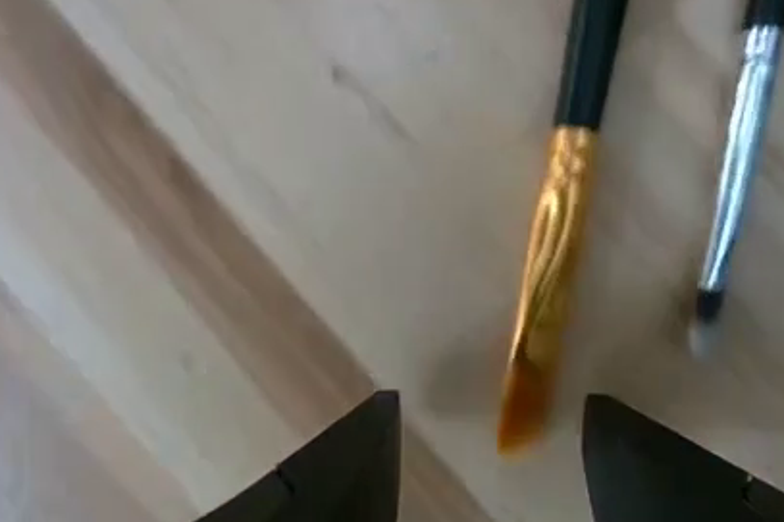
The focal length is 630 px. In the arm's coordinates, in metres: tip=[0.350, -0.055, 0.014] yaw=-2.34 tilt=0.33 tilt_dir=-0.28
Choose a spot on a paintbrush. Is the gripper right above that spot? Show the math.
Paintbrush: at (532, 355)
Where the gripper would land: (498, 429)
Error right in the image ≈ 0.007 m
Error up in the image ≈ 0.013 m
Image right, in the arm's axes = (cos(yaw), sin(yaw)) = (cos(-2.34), sin(-2.34)) = (-0.696, -0.718)
Image up, in the arm's axes = (-sin(yaw), cos(yaw)) = (0.718, -0.696)
Move = error right · image right + error up · image up = 0.007 · (-0.696, -0.718) + 0.013 · (0.718, -0.696) = (0.004, -0.014) m
Goal = tip + move = (0.350, -0.055) + (0.004, -0.014) = (0.354, -0.069) m
Distance to move = √(0.004² + (-0.014)²) = 0.015 m
Lined up (within 0.02 m)? 0.015 < 0.02, so yes
